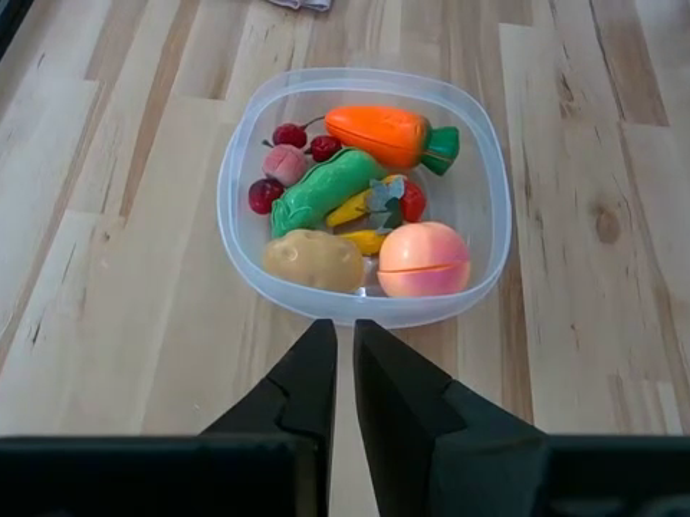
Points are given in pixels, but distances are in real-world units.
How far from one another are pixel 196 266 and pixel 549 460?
0.931 feet

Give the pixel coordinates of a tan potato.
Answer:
[312, 259]

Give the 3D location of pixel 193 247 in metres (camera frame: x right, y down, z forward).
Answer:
(-0.101, -0.007, 0.303)

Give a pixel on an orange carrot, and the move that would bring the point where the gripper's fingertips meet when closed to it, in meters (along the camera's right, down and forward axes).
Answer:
(375, 135), offset (0.018, -0.101, 0.199)

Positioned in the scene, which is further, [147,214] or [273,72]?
[273,72]

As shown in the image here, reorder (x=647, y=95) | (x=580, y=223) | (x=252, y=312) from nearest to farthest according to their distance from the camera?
(x=252, y=312), (x=580, y=223), (x=647, y=95)

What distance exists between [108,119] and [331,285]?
0.715 feet

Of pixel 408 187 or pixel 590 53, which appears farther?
pixel 590 53

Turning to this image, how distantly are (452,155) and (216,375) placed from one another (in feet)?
0.674

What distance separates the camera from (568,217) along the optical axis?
0.348 meters

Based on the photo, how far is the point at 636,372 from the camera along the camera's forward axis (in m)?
0.302

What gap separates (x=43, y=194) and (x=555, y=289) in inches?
13.99

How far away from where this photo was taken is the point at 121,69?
1.193ft

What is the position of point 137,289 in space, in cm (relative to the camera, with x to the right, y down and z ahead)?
(-13.2, 2.0, 28.6)

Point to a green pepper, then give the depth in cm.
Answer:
(327, 190), 29.3 cm

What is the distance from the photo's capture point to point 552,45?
1.412ft

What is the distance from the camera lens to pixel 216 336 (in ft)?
0.915

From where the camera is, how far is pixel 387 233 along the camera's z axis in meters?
0.304

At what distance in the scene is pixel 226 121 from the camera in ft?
1.155

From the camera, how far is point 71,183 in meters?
0.313
